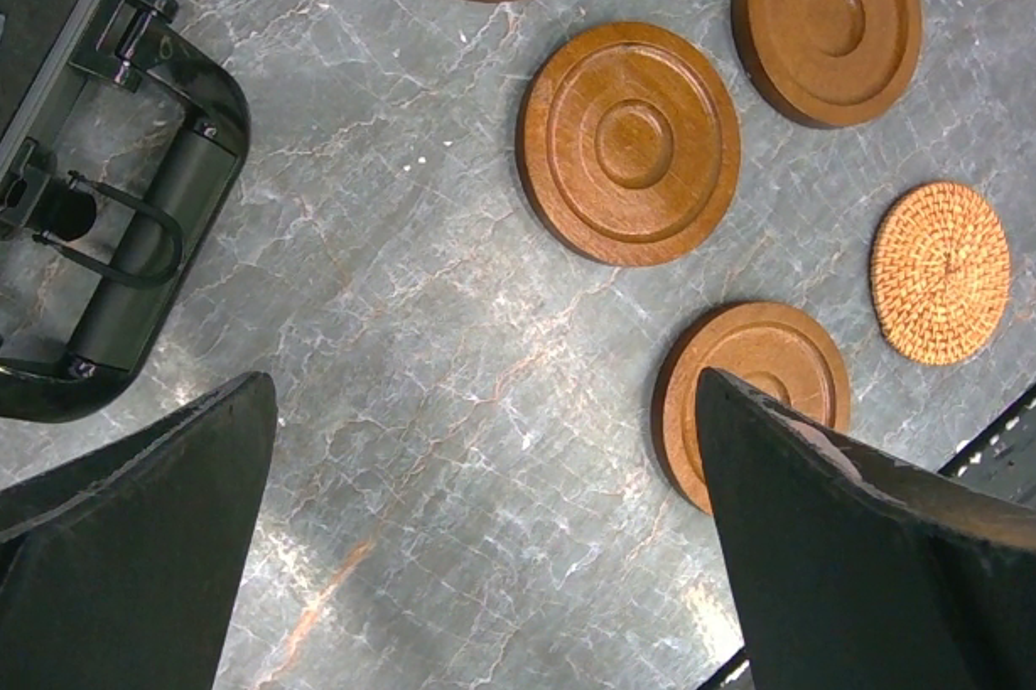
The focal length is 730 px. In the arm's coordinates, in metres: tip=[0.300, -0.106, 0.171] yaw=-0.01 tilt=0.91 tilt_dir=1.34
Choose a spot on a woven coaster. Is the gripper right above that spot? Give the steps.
Woven coaster: pixel (938, 253)
Spot straight below the gripper: (376, 337)
Gap right in the image ≈ 0.304 m
Gap up in the image ≈ 0.039 m
Image right, in the arm's axes = (cos(yaw), sin(yaw)) = (cos(-0.01), sin(-0.01)) = (1.000, -0.010)
Image up, in the arm's axes = (-sin(yaw), cos(yaw)) = (0.010, 1.000)
Move = gap right × image right + gap up × image up = 0.304 × (1.000, -0.010) + 0.039 × (0.010, 1.000) = (0.304, 0.036) m
Goal = tip + move = (0.300, -0.106) + (0.304, 0.036) = (0.604, -0.070) m
Distance to move = √(0.304² + 0.036²) = 0.306 m
Lined up (within 0.02 m)? 0.306 ≥ 0.02, so no
